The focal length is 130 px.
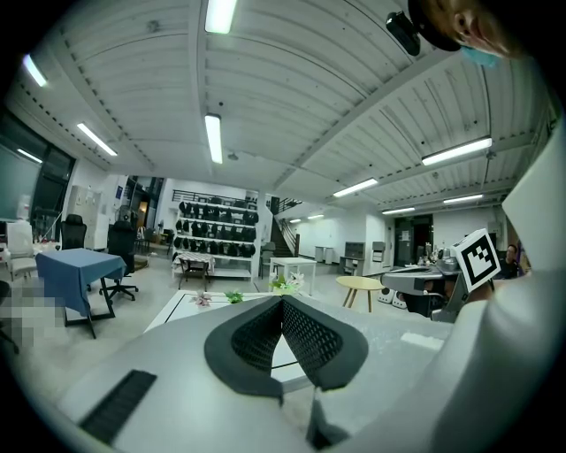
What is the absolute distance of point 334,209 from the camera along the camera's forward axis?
565.0 cm

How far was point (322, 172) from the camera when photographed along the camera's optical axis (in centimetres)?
319.1

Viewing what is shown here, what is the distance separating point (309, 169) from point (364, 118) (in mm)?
1880

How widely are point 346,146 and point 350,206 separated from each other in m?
3.391

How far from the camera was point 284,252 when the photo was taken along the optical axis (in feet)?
19.543

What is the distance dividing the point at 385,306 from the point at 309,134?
3.533 meters

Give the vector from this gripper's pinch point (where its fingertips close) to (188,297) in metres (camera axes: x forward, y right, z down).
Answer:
(0.474, -0.502, 0.314)

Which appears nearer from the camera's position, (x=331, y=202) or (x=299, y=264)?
(x=299, y=264)

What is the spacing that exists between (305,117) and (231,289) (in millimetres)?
3438

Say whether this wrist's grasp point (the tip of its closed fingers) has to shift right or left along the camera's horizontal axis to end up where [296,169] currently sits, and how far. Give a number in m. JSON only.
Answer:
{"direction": "right", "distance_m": 0.334}

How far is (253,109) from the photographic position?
1.510m

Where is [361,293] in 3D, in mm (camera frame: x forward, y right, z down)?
(2833, 1966, 1590)

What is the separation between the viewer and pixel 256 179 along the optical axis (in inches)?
152.93

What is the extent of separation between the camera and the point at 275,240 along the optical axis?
5885 millimetres

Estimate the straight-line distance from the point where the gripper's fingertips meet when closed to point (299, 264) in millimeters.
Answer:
2540

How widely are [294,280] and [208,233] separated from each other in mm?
3065

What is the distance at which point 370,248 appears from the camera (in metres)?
4.450

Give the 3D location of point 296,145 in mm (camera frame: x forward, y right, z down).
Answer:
(2282, 287, -1580)

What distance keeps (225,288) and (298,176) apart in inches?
131.83

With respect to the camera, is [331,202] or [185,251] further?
[331,202]

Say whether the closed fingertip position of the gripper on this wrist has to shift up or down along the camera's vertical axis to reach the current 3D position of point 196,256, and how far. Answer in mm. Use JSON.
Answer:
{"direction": "down", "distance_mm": 517}

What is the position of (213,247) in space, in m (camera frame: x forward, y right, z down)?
(3.010, -1.636, 0.442)

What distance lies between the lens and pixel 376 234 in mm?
4625

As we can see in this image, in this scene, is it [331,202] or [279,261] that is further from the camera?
[331,202]

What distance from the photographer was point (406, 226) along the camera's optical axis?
469.5 cm

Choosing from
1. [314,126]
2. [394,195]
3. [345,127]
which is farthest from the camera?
[394,195]

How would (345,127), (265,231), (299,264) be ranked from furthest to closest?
(265,231)
(299,264)
(345,127)
